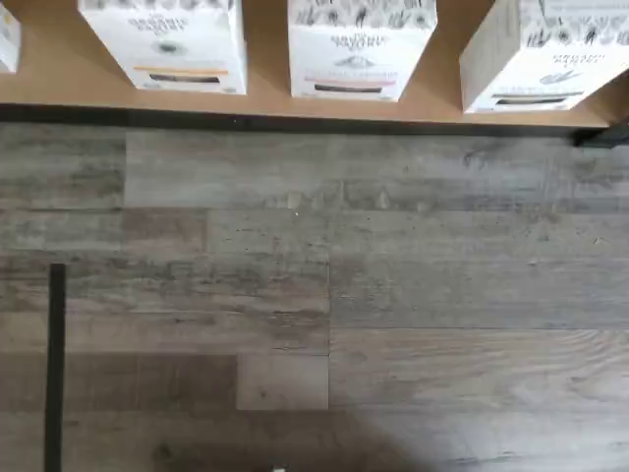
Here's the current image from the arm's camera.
> The surface at (x=174, y=421) closer than 400mm to the lens?
[1] No
[2] Yes
1
> In terms of distance from the camera, does the surface at (x=268, y=382) exceed the surface at (x=342, y=44)?
[1] Yes
[2] No
1
> Which of the two, the surface at (x=165, y=451) or the surface at (x=324, y=25), is further from the camera?
[1] the surface at (x=324, y=25)
[2] the surface at (x=165, y=451)
2
